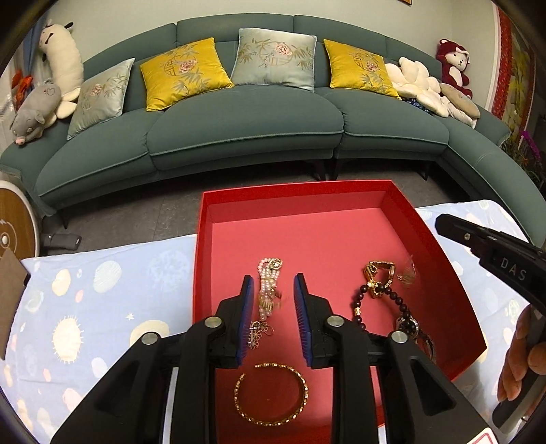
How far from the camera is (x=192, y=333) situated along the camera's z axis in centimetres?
7.0

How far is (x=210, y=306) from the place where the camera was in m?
0.180

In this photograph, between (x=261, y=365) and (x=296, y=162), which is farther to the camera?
(x=296, y=162)

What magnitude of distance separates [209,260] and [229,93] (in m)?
0.807

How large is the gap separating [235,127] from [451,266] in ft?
2.166

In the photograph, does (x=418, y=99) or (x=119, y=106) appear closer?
(x=119, y=106)

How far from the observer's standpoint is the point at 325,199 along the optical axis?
0.255 m

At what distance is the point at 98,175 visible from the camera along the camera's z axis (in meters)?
0.562

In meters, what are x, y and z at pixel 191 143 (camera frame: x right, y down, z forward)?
(-0.267, -0.278, 0.606)

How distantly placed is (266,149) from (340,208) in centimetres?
49.5

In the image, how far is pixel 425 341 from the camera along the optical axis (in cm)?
14.5

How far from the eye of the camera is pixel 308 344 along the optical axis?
0.070m

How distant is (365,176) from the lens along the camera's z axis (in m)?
1.016

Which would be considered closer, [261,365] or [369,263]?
[261,365]

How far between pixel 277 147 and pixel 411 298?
2.067 ft

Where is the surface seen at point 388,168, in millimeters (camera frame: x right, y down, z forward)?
(678, -360, 1086)

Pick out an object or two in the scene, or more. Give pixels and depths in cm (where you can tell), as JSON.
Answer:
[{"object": "red tray", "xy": [440, 260], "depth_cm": 17.1}, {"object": "dark bead string", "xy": [379, 297]}, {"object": "green sofa", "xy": [239, 120], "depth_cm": 61.7}, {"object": "small gold earring", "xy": [408, 273], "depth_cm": 20.7}, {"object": "gold bangle", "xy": [271, 393]}, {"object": "pearl bracelet", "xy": [268, 290]}]

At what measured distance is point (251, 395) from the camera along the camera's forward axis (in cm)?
13.0
